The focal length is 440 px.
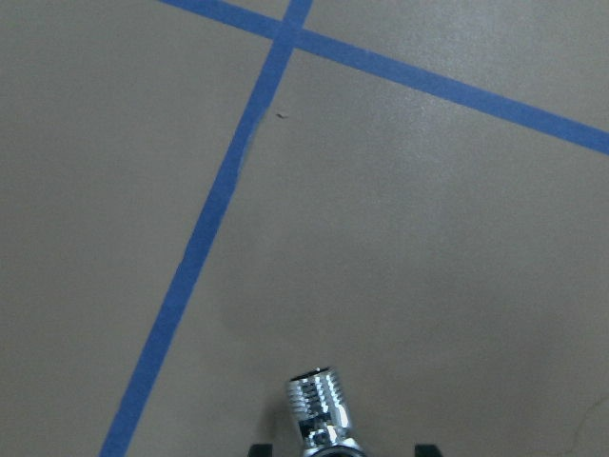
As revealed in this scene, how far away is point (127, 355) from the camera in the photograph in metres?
0.185

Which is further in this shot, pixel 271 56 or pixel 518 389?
pixel 271 56

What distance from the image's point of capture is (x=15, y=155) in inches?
7.80

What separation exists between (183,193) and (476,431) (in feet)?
0.526

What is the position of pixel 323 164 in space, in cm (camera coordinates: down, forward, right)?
(-2.8, 19.6, 0.8)

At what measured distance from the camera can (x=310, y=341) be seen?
0.609 feet

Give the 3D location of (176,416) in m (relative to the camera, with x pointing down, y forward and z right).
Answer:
(0.079, 0.182, -0.053)

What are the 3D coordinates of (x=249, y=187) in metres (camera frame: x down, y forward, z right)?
(-0.018, 0.195, -0.024)

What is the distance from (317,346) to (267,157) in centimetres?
8.5

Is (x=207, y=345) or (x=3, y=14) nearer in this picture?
(x=207, y=345)

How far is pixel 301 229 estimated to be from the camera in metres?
0.192

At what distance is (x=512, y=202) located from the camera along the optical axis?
19.4 centimetres

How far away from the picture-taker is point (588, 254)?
191 mm

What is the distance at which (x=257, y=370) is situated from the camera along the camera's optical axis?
18.4cm

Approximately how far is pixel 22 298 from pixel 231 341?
0.304ft

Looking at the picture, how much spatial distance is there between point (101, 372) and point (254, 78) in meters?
0.145

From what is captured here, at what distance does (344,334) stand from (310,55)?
127 mm

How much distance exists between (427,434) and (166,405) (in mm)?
109

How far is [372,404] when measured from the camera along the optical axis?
0.183 meters

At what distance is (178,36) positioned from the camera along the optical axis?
0.675 feet

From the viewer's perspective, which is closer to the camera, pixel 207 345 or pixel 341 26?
pixel 207 345
